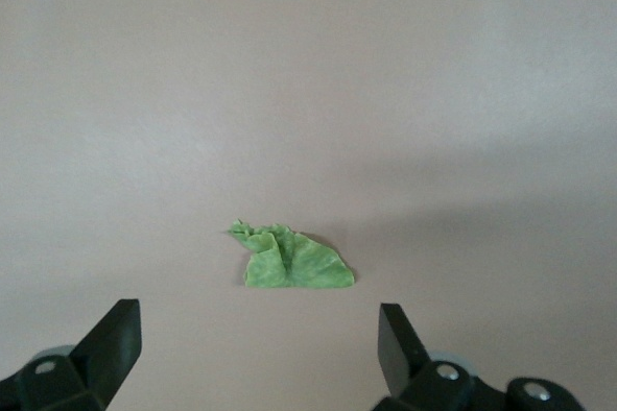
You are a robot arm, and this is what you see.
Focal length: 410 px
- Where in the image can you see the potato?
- I can't see the potato here.
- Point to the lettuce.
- x=293, y=262
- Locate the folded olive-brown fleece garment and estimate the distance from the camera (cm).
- This photo doesn't show any folded olive-brown fleece garment.
